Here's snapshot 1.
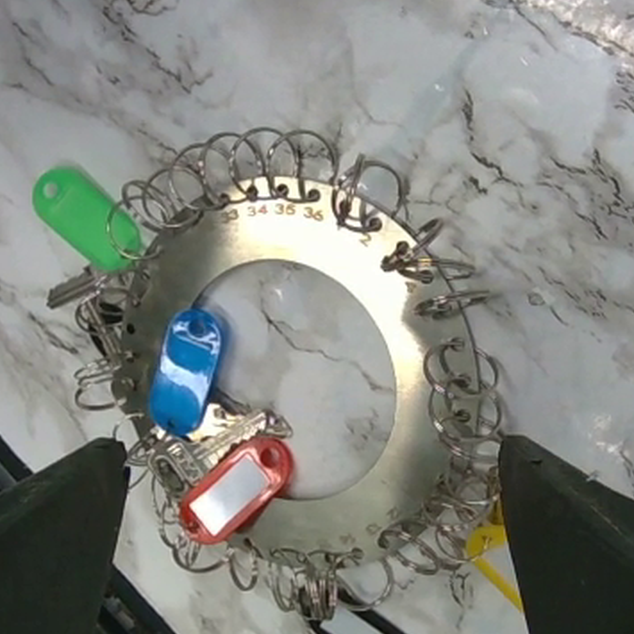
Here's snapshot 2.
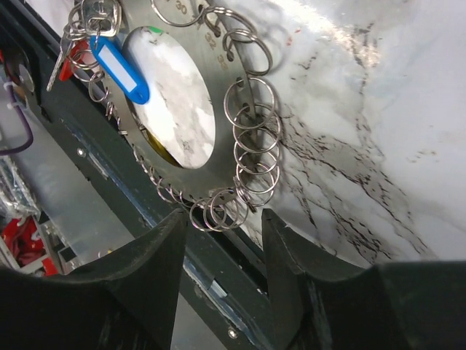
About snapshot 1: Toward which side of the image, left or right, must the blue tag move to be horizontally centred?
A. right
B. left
A.
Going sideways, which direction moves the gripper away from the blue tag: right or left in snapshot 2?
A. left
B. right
B.
